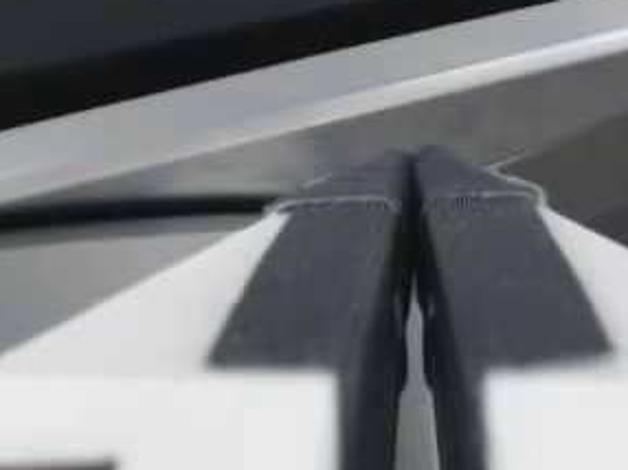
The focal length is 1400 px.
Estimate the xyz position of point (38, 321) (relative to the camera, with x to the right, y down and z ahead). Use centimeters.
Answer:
(-3.7, 1.2, 19.6)

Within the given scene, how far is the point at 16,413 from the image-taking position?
6.7cm

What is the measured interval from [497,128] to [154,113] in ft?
0.176

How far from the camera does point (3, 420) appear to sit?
0.067 meters

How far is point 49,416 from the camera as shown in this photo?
0.067 metres

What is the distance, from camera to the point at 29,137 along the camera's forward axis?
0.676 feet

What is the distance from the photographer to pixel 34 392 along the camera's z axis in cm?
6.9

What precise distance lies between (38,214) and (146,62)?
1.06 inches

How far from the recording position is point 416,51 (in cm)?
21.0

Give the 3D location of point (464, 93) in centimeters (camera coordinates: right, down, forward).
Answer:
(2.3, -2.1, 20.9)

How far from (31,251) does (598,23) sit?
0.091m

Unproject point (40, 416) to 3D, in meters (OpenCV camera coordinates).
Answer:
(-0.013, 0.008, 0.067)

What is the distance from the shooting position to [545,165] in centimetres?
23.3

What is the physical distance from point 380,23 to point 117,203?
0.048 metres

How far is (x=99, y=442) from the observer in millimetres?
65

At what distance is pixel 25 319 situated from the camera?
0.645 ft
